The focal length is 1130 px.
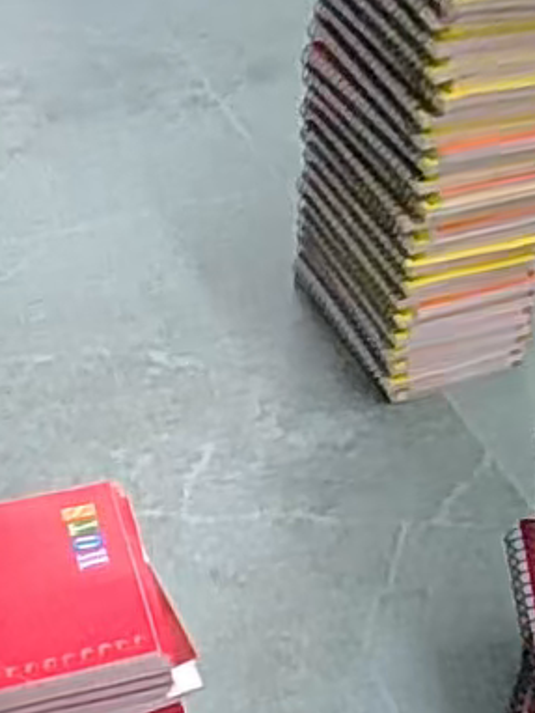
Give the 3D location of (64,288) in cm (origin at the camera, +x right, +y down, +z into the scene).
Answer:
(-12.9, -4.1, 72.9)

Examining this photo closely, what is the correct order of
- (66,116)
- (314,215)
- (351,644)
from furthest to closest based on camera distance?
1. (66,116)
2. (314,215)
3. (351,644)

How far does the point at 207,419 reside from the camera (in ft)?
2.128

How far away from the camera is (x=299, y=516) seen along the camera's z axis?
0.595 metres

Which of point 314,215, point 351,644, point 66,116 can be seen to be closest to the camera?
point 351,644

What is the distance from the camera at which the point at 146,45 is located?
980 mm

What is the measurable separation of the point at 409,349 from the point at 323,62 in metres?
0.161

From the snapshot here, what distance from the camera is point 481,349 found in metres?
0.664

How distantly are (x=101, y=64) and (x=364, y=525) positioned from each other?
52.2cm

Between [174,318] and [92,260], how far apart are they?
0.258 ft

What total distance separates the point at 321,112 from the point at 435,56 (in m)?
0.124

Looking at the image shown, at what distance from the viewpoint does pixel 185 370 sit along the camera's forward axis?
677 millimetres

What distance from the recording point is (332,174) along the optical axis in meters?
0.658

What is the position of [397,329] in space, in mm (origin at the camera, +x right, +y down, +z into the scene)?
(72, -14, 629)

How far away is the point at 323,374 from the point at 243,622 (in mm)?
183

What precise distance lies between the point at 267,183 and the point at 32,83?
0.237 m

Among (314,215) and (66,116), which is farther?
(66,116)

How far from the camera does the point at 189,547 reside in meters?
0.576

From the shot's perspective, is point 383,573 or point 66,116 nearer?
point 383,573

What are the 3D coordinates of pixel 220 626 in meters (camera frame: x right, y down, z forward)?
(-0.023, 0.132, 0.542)

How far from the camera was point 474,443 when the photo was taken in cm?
63.6

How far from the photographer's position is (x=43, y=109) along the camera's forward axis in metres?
0.888

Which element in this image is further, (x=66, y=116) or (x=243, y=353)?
(x=66, y=116)
